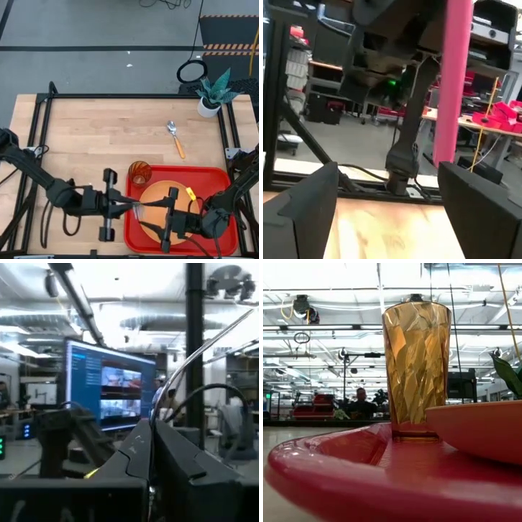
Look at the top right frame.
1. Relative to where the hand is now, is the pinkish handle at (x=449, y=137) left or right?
Easy: right.
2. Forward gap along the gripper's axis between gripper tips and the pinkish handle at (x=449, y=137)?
Still 1 centimeter.
